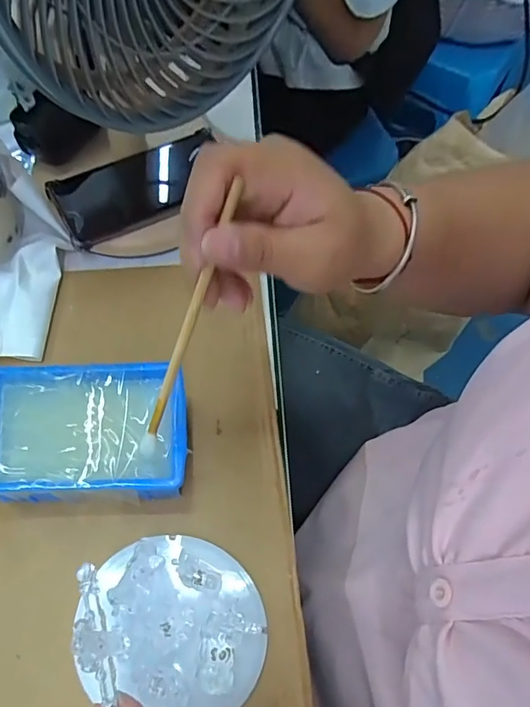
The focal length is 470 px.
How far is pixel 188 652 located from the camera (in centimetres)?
26.2

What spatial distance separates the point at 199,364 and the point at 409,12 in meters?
0.700

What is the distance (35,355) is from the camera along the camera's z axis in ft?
1.265

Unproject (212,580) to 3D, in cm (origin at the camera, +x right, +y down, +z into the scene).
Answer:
(-3.6, 16.0, 30.0)

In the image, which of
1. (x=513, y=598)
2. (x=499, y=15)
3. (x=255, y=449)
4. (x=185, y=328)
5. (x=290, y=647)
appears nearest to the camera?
(x=513, y=598)

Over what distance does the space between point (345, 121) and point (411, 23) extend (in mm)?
139

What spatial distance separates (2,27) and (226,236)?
0.160 meters

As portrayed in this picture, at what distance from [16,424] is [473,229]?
0.332m

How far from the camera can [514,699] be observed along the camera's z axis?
179 mm

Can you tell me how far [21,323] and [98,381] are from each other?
11.8cm

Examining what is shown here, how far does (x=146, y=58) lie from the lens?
0.331m

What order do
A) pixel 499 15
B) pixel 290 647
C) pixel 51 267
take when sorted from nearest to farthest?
pixel 290 647
pixel 51 267
pixel 499 15

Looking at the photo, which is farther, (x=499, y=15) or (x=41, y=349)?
(x=499, y=15)

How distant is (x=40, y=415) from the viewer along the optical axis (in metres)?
0.314

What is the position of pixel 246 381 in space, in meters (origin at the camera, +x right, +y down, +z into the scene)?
(-0.018, 0.029, 0.403)

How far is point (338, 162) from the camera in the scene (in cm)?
96.7

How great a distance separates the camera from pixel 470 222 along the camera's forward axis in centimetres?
35.1

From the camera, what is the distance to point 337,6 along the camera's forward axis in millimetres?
612

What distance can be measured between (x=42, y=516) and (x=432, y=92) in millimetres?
1160

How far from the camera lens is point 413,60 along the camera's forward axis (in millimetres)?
917

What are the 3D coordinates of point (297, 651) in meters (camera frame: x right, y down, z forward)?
(0.024, 0.207, 0.291)

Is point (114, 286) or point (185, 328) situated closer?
point (185, 328)

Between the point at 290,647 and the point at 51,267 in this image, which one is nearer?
the point at 290,647
